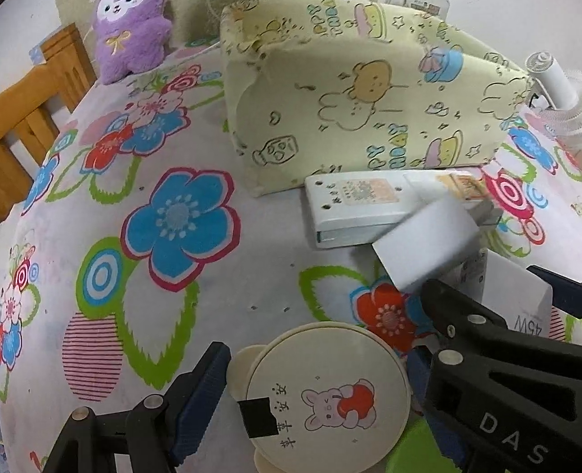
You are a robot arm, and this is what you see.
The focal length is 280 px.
what's the real distance the round cream box @ <326, 403> to the tablecloth @ <177, 272>
Measure in millimeters.
Answer:
107
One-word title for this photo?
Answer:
Tabletop
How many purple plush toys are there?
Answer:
Just one.
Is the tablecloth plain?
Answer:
No, it's patterned.
Check whether the round cream box @ <326, 403> lies at a greater depth than the tablecloth @ <177, 272>.
Answer:
no
What is the Euclidean distance between point <243, 361> and point <126, 214>? Measure in millimeters.
Answer:
141
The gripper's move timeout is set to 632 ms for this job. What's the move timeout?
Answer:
The move timeout is 632 ms.
